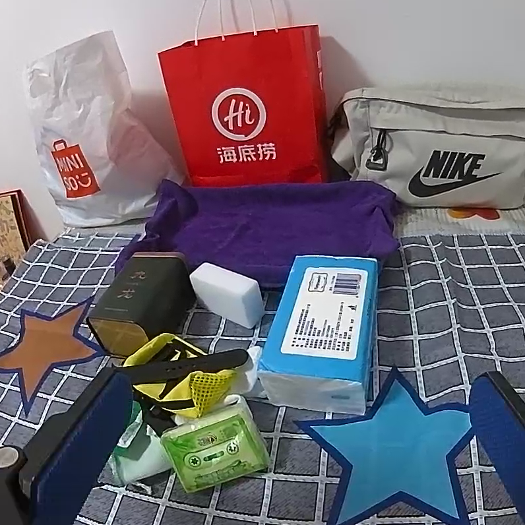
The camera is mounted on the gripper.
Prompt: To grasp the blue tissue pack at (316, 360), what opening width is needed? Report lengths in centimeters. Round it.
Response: Probably around 9 cm.

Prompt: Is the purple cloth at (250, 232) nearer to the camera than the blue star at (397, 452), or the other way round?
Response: Closer: the blue star

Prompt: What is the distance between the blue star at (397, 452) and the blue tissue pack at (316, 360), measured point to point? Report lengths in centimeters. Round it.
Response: Close to 10 cm.

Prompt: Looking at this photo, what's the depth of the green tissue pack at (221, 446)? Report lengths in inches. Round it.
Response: Around 11 in.

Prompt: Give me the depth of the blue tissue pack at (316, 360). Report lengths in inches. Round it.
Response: It's about 13 in away.

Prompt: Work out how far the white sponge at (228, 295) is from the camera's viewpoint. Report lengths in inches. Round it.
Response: Around 17 in.

